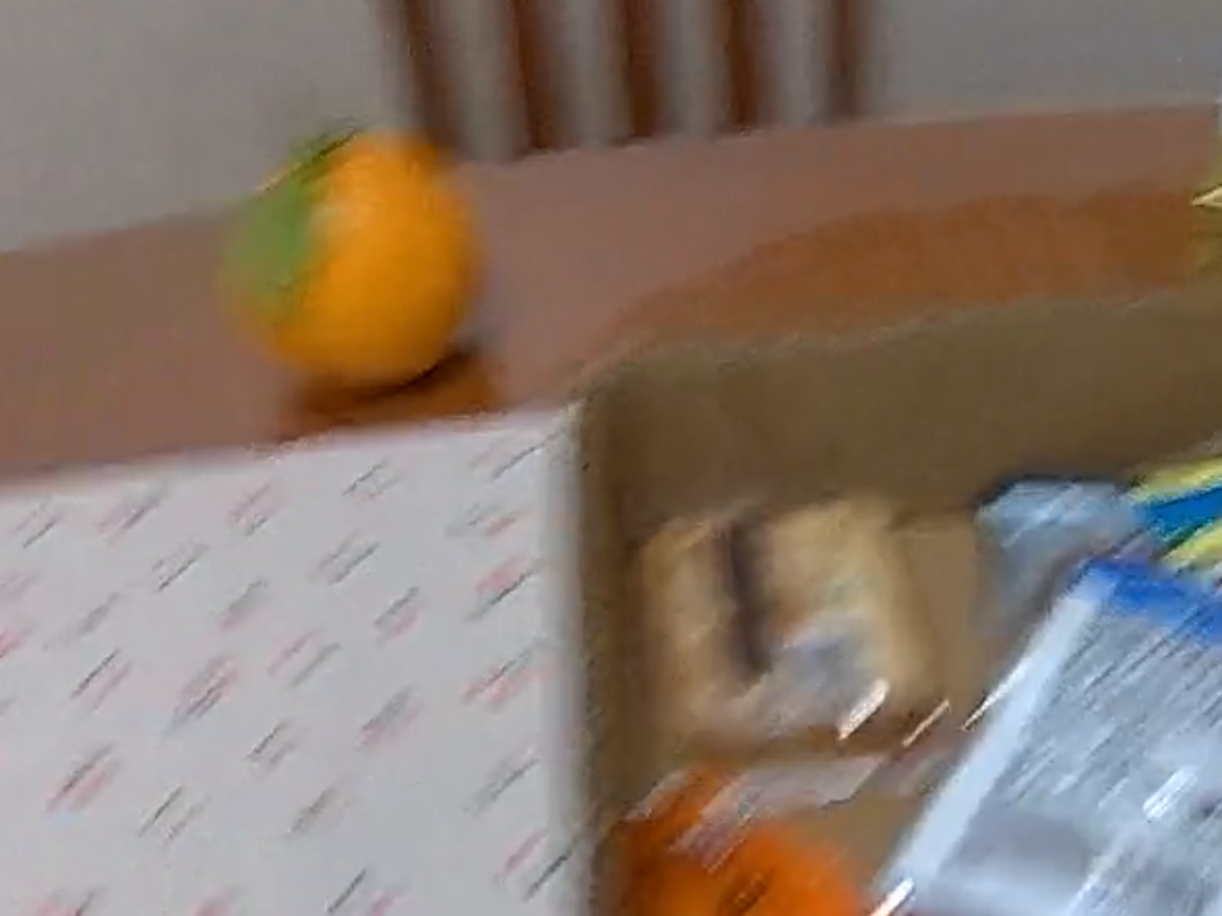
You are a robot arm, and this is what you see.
[request] Which of the orange-shaped toy @ <358, 261> or the blue-and-white packet @ <1154, 768> could the wrist camera touch with a shorter straight move?
[reply] the blue-and-white packet
[request] Is the x-value of the orange-shaped toy @ <358, 261> larger than that of the blue-and-white packet @ <1154, 768> in the image?
[reply] no
[request] Suppose scene points in front of the lens get negative z values. Which object's z is the minimum of the two, the blue-and-white packet @ <1154, 768> or the orange-shaped toy @ <358, 261>?
[reply] the orange-shaped toy
[request] If I exchange the positions of the blue-and-white packet @ <1154, 768> and the orange-shaped toy @ <358, 261>, which way does the orange-shaped toy @ <358, 261> travel in this photo, left or right?
[reply] right
